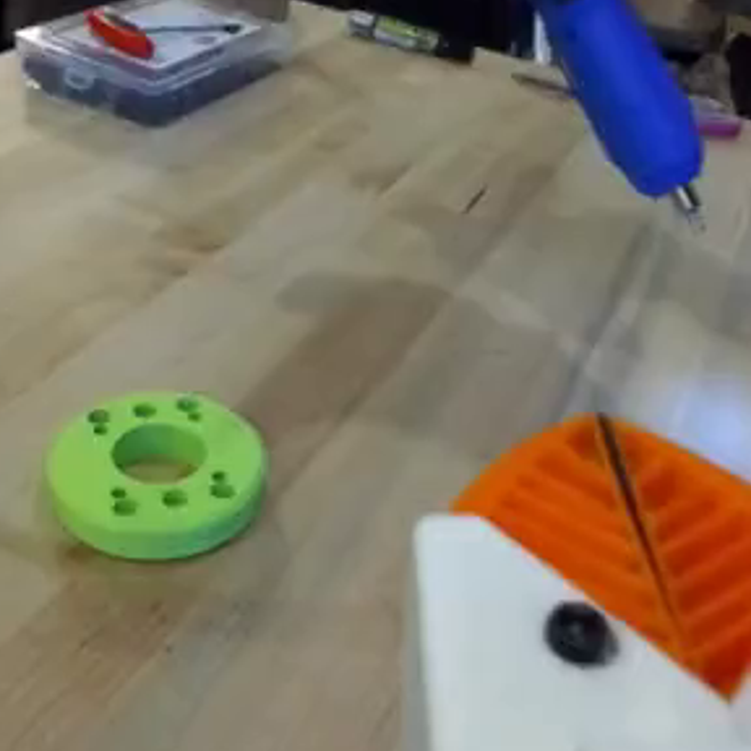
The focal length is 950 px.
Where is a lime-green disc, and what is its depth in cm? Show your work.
Location: (157, 457)
Edge pixels: (48, 475), (264, 475)
Size in pixels = 264 - 48 = 216 px
Real size ≈ 8.6 cm
Distance from the camera = focal length · real size / size in pixels = 950 · 8.6 / 216 = 37.8 cm
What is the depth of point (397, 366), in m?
0.499
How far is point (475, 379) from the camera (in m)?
0.499
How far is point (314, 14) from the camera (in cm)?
98.2
